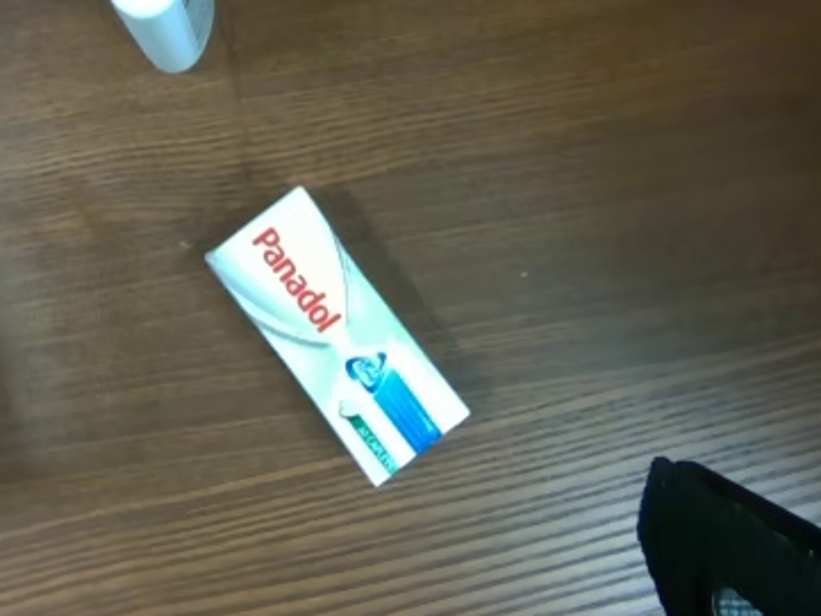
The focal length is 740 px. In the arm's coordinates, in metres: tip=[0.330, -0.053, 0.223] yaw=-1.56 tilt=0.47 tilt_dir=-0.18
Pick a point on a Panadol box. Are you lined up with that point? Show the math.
Panadol box: at (337, 335)
Spot straight below the gripper: (257, 325)
Offset right in the image ≈ 0.032 m
Offset up in the image ≈ -0.003 m
Image right, in the arm's axes = (cos(yaw), sin(yaw)) = (cos(-1.56), sin(-1.56)) = (0.011, -1.000)
Image up, in the arm's axes = (-sin(yaw), cos(yaw)) = (1.000, 0.011)
Move = offset right × image right + offset up × image up = 0.032 × (0.011, -1.000) + (-0.003) × (1.000, 0.011) = (-0.003, -0.032) m
New position = tip + move = (0.330, -0.053) + (-0.003, -0.032) = (0.327, -0.085) m
Distance to move = √((-0.003)² + (-0.032)²) = 0.032 m
Lined up (within 0.02 m)? 0.032 ≥ 0.02, so no
